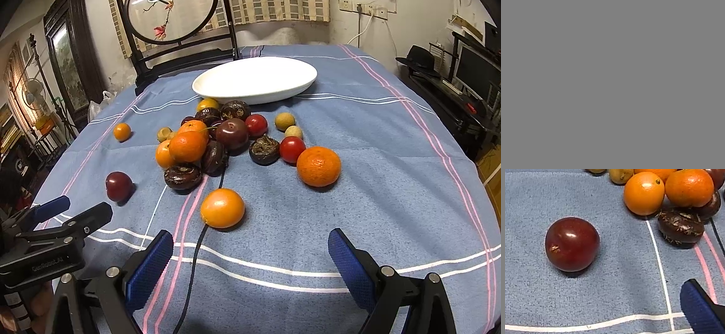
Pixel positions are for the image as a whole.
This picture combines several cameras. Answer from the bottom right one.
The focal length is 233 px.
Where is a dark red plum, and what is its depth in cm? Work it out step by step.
Location: (571, 244)
Edge pixels: (572, 216), (572, 273)
Apparent span = 273 − 216 = 57 px
Real span ≈ 4.0 cm
Distance = focal length × real span ÷ apparent span = 233 × 4.0 ÷ 57 = 16.4 cm
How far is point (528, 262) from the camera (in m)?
0.178
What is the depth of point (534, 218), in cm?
20.8
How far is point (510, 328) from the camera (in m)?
0.143
